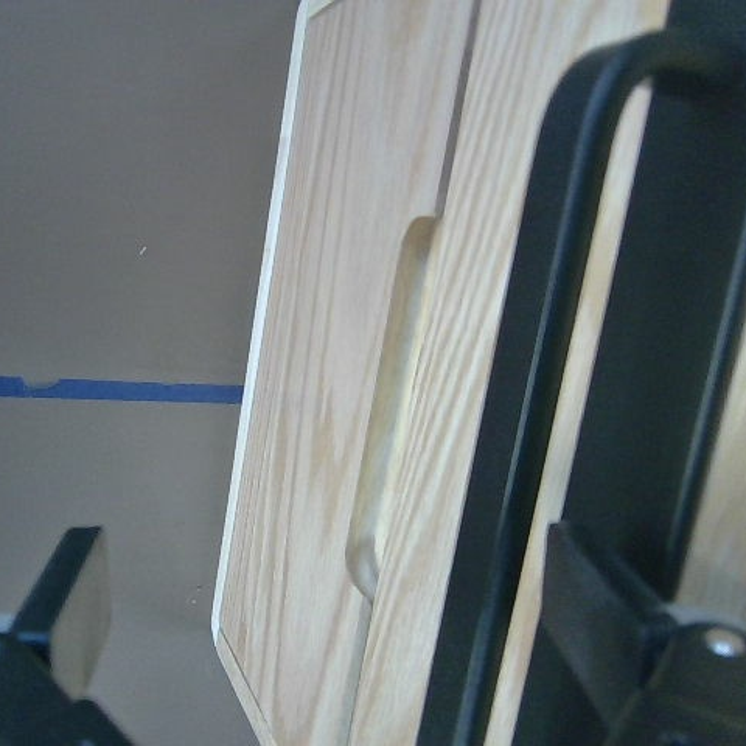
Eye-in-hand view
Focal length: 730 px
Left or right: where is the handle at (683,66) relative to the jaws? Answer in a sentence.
From the hand's current position, the handle at (683,66) is to the right.

